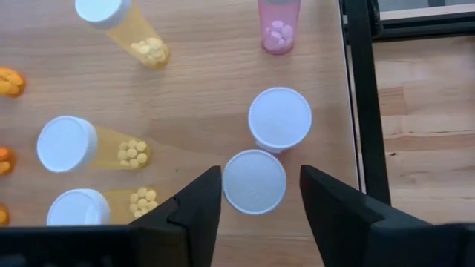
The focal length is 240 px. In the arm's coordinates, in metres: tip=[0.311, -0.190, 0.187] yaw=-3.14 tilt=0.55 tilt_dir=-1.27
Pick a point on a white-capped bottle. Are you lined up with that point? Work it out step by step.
White-capped bottle: at (254, 194)
Going straight down, the gripper lands at: (265, 174)
Offset right in the picture ~ -0.003 m
Offset up in the picture ~ -0.008 m
Picture right, in the arm's axes = (cos(yaw), sin(yaw)) = (cos(-3.14), sin(-3.14)) = (-1.000, -0.002)
Picture up, in the arm's axes = (-sin(yaw), cos(yaw)) = (0.002, -1.000)
Move = offset right * picture right + offset up * picture up = -0.003 * (-1.000, -0.002) + (-0.008) * (0.002, -1.000) = (0.003, 0.008) m
New position = tip + move = (0.311, -0.190) + (0.003, 0.008) = (0.314, -0.182) m
Distance to move = sqrt(0.003**2 + 0.008**2) = 0.009 m
Lined up (within 0.02 m)? 0.009 < 0.02, so yes
